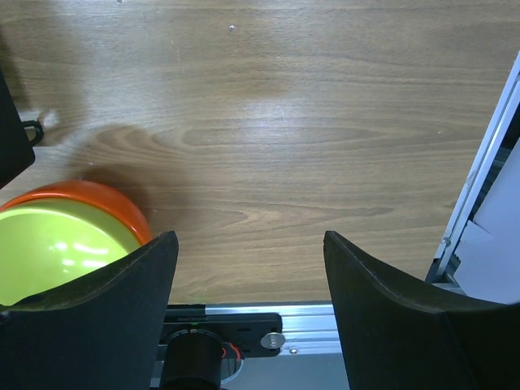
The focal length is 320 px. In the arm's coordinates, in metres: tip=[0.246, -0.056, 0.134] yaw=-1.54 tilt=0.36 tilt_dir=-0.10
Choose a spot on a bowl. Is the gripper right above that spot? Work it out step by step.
Bowl: at (54, 240)
Where the gripper would land: (246, 146)
Error right in the image: about -0.148 m
Error up in the image: about -0.055 m
Image right, in the arm's axes = (cos(yaw), sin(yaw)) = (cos(-1.54), sin(-1.54)) = (0.031, -1.000)
Image up, in the arm's axes = (-sin(yaw), cos(yaw)) = (1.000, 0.031)
Move = error right * image right + error up * image up = -0.148 * (0.031, -1.000) + (-0.055) * (1.000, 0.031) = (-0.060, 0.146) m
New position = tip + move = (0.246, -0.056) + (-0.060, 0.146) = (0.186, 0.090) m
Length of the move = sqrt((-0.060)^2 + 0.146^2) = 0.158 m
Lined up (within 0.02 m)? 0.158 >= 0.02, so no
